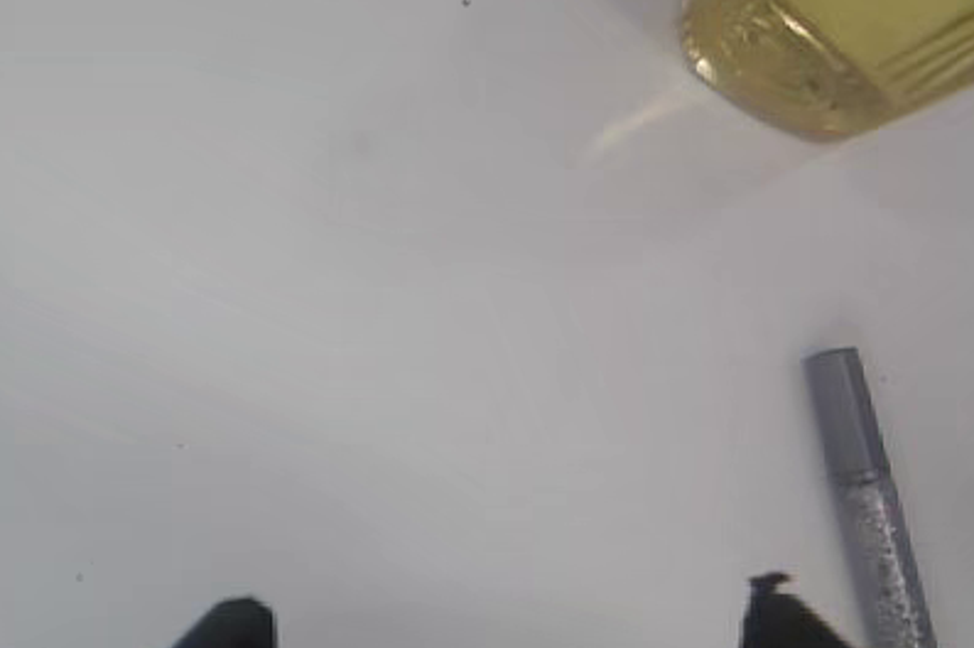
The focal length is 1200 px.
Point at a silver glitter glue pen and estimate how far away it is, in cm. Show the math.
Location: (881, 558)
Edge pixels: (848, 551), (905, 536)
Size in pixels = √((905 - 848)² + (551 - 536)²) = 59 px
Physical size ≈ 1.4 cm
Distance from the camera = focal length · physical size / size in pixels = 1200 · 1.4 / 59 = 28.5 cm
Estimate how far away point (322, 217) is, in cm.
27.4
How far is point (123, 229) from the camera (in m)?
0.265
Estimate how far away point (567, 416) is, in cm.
28.4
